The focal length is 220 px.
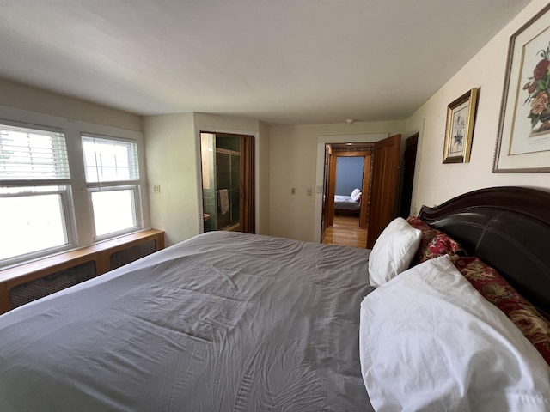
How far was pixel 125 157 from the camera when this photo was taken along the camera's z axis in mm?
2969

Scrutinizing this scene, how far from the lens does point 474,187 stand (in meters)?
1.30

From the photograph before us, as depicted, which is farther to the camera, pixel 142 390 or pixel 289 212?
pixel 289 212

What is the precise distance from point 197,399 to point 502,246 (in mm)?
1267

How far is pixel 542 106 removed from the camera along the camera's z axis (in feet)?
2.79

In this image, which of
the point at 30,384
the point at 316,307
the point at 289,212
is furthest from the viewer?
the point at 289,212

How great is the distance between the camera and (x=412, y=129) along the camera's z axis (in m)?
2.74

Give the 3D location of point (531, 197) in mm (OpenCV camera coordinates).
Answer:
(977, -31, 826)

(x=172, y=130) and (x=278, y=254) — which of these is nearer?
(x=278, y=254)

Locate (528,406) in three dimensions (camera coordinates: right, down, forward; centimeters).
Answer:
(52, 41, 44)

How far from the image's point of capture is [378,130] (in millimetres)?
3240

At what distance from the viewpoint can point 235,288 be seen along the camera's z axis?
1.28 meters

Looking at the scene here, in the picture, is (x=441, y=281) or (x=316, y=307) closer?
(x=441, y=281)

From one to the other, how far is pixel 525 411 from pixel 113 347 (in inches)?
47.8

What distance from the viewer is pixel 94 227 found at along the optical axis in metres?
2.60

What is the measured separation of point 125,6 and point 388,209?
2919 mm

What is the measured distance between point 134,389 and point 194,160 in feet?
8.59

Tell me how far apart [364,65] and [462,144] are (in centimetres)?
85

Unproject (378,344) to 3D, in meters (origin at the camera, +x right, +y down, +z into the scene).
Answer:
(0.35, 0.47, 0.74)

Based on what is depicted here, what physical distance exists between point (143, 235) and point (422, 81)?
3583 mm

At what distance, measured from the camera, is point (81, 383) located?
27.6 inches

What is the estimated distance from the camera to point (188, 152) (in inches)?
116

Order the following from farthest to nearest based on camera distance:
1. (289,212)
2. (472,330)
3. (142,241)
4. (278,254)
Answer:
(289,212) > (142,241) > (278,254) > (472,330)
